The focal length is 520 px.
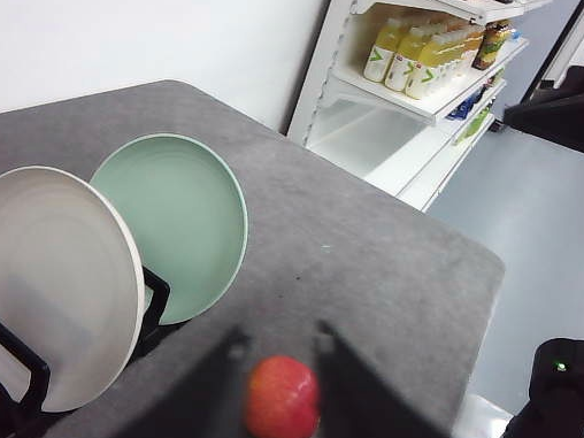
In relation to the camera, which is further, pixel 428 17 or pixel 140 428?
pixel 428 17

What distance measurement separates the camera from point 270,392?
1.544ft

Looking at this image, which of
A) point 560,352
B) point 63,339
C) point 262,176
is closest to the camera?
point 63,339

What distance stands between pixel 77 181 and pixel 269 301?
320 millimetres

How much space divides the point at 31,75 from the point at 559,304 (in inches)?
92.36

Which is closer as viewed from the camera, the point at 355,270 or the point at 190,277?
the point at 190,277

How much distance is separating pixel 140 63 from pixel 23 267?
710 mm

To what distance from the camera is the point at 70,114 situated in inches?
35.44

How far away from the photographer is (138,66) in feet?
3.534

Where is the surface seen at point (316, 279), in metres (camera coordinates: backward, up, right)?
(-0.732, -0.085, 0.035)

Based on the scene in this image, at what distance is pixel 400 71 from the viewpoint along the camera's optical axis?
1664 millimetres

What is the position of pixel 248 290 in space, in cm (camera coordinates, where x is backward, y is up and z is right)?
(-67.1, -9.2, -5.6)

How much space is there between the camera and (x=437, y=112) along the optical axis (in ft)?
5.373

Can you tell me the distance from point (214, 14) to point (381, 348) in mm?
874

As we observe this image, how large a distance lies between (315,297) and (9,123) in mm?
555

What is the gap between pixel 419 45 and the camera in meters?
1.621

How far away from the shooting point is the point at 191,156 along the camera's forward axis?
56.5 centimetres

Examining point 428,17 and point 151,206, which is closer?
point 151,206

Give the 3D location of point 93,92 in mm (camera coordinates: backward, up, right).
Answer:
(-999, 244, -382)

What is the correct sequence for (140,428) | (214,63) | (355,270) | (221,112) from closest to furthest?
(140,428) < (355,270) < (221,112) < (214,63)

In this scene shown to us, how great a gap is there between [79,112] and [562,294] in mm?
2330

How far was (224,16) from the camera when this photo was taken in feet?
4.031

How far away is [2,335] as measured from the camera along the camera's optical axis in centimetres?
42.4
